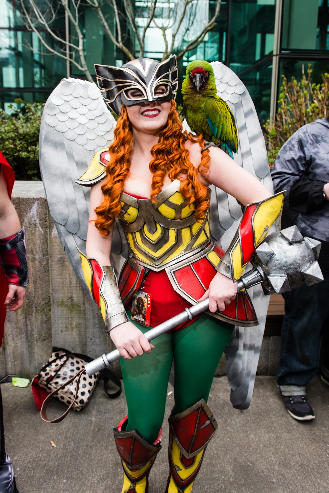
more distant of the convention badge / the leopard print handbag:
The leopard print handbag
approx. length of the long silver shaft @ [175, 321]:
0.66 meters
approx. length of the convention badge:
0.12 meters
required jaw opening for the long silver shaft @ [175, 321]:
0.03 meters
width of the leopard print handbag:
0.31 meters
